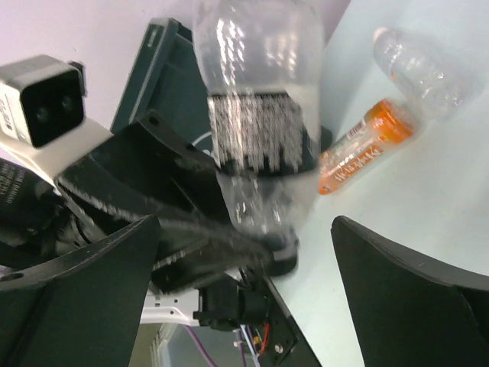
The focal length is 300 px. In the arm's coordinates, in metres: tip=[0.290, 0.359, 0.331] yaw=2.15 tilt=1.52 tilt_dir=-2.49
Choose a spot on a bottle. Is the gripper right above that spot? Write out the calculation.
Bottle: pixel (386, 126)
Going straight down, the gripper lands at: (267, 226)
Gap right in the picture ≈ -0.018 m, ignoring height (the point only appears right of the landing spot because of the viewpoint)
Gap up in the picture ≈ 0.221 m
Picture right, in the arm's axes = (cos(yaw), sin(yaw)) = (cos(2.15), sin(2.15)) = (-0.547, 0.837)
Picture up, in the arm's axes = (-sin(yaw), cos(yaw)) = (-0.837, -0.547)
Move = gap right * picture right + gap up * picture up = -0.018 * (-0.547, 0.837) + 0.221 * (-0.837, -0.547) = (-0.175, -0.136) m
Goal = tip + move = (0.290, 0.359) + (-0.175, -0.136) = (0.115, 0.223) m
Length of the move = sqrt((-0.175)^2 + (-0.136)^2) = 0.222 m
Lined up (within 0.02 m)? 0.222 >= 0.02, so no
